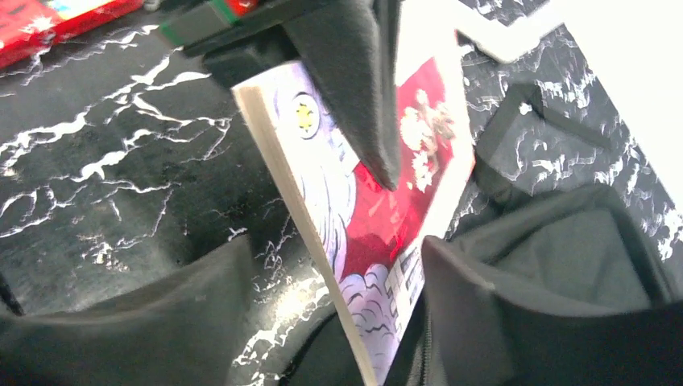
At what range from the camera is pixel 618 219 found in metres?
0.343

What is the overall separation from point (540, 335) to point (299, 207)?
2.64 inches

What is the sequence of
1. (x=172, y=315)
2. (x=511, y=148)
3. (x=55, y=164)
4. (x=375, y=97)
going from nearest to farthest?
(x=172, y=315) < (x=375, y=97) < (x=55, y=164) < (x=511, y=148)

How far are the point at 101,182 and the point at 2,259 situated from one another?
69mm

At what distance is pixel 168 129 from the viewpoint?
265 millimetres

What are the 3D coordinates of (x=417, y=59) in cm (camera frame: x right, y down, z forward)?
(3.8, -6.9, 17.4)

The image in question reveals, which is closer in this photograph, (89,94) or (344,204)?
(344,204)

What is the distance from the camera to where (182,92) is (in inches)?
10.83

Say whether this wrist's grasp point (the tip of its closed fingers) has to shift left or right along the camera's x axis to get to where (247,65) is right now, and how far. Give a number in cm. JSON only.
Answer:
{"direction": "left", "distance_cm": 2.6}

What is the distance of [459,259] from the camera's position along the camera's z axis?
11.0cm

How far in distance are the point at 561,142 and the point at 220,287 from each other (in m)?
0.489

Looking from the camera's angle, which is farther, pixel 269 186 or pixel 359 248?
pixel 269 186

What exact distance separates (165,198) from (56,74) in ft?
0.373

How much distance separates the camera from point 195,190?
26.4 cm

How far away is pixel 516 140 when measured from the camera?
16.57 inches

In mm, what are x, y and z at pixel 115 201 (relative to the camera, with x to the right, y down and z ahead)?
(-158, 3, 242)

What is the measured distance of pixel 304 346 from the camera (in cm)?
27.2

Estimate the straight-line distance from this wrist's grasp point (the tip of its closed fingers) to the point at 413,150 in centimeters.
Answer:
5.8

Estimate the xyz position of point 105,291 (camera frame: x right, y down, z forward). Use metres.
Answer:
(-0.157, 0.063, 0.229)

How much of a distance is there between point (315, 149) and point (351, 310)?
56 mm

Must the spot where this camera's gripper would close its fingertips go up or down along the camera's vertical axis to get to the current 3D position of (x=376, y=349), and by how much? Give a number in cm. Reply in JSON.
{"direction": "down", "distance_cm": 3.9}

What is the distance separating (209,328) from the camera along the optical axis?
9.9cm

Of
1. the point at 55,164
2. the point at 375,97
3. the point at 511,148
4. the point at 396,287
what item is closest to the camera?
the point at 375,97

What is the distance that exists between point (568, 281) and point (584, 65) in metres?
0.367

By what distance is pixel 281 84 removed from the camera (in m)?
0.097

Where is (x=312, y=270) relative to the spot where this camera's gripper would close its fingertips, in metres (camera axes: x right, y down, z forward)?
(-0.022, 0.042, 0.139)
